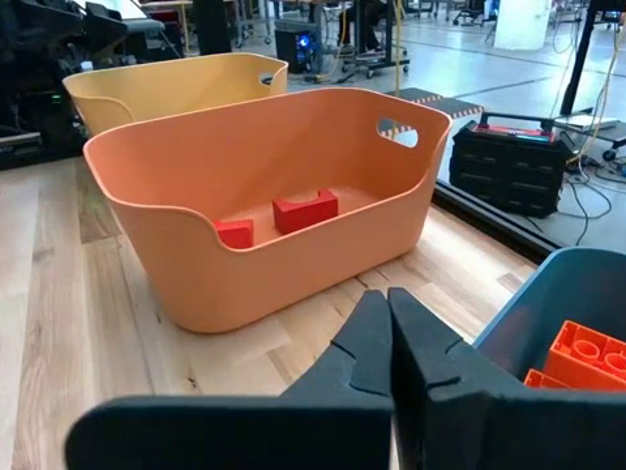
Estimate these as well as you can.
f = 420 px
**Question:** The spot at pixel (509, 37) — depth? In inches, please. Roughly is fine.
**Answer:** Roughly 199 in from the viewpoint.

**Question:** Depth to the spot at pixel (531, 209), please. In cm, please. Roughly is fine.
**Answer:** Roughly 212 cm from the viewpoint.

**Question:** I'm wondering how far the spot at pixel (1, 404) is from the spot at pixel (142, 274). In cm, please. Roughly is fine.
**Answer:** About 14 cm, straight-line.

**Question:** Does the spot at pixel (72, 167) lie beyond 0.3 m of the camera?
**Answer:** yes

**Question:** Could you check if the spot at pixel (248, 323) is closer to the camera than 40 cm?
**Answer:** yes

